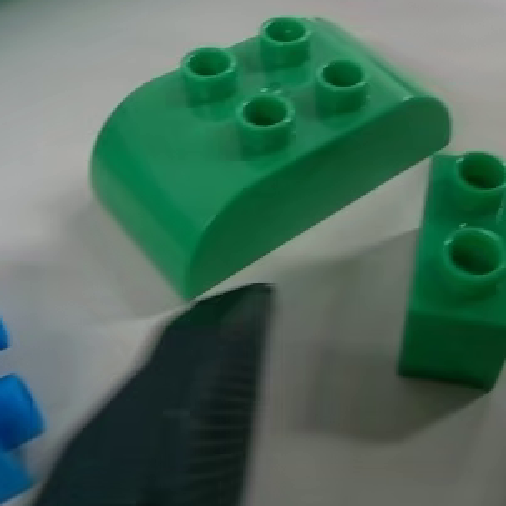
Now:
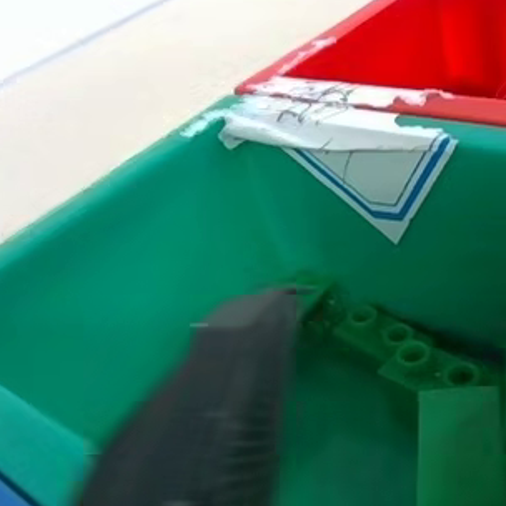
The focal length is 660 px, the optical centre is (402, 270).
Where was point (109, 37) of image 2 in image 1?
out of view
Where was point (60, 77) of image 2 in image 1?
out of view
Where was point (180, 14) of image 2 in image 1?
out of view
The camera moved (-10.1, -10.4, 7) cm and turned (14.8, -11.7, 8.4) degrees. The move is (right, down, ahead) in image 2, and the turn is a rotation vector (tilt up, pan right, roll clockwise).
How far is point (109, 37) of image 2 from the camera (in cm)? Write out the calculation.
Same point in image 1: out of view, so can't triangulate
Depth by eye ≈ 56.5 cm
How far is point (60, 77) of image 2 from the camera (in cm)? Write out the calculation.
Same point in image 1: out of view, so can't triangulate
Depth by eye ≈ 51.9 cm
